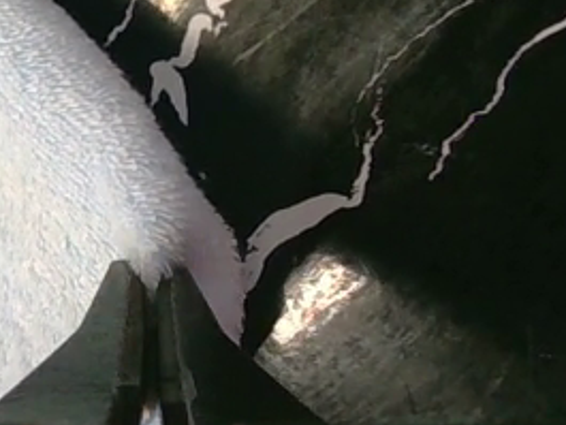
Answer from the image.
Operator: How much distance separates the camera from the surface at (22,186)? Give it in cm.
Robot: It's roughly 17.2 cm from the lens.
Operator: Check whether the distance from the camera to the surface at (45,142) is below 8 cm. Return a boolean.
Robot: false
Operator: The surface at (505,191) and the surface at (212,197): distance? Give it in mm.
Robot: Roughly 57 mm.
